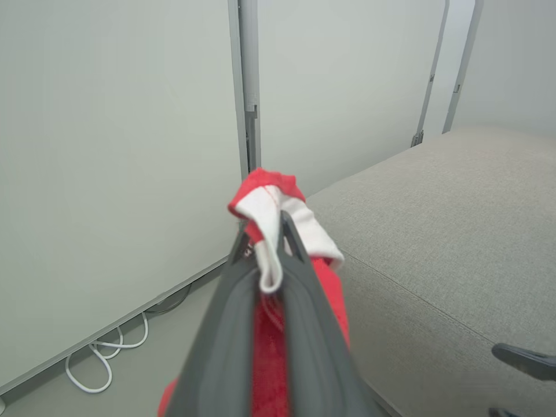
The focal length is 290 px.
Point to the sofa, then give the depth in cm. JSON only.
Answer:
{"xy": [484, 231], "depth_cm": 46.3}

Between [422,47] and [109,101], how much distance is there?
122.3cm

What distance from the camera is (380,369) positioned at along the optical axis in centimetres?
45.7

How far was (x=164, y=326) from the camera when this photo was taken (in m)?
0.751

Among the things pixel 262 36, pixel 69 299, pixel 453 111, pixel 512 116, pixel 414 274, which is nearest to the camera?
pixel 414 274

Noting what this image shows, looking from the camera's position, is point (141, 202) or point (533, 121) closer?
point (141, 202)

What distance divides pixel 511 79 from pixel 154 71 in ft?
4.337

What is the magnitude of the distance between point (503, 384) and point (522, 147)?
2.499 ft

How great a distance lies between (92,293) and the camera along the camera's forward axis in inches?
23.97

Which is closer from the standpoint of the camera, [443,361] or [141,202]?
[443,361]

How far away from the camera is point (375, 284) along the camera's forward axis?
1.427 ft

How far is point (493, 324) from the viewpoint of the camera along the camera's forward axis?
34.5 cm

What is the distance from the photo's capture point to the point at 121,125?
0.526 m

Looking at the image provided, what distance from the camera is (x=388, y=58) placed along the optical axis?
103.1cm

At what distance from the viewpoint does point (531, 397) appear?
303 mm

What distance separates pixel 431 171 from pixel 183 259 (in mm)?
657

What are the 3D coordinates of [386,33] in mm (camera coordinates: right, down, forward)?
(382, -617, 967)

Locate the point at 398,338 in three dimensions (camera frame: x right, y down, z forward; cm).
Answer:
(17.4, 18.7, 41.0)
